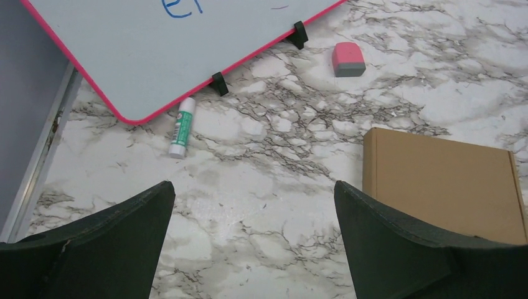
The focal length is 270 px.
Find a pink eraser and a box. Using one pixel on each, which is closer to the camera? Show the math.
Pink eraser: pixel (347, 55), depth ≈ 40.8 cm
Box: pixel (444, 180), depth ≈ 34.5 cm
Comparison: 34.5 < 40.8
Closer to the camera: box
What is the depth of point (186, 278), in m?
0.31
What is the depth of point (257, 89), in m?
0.40
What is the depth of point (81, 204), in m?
0.32
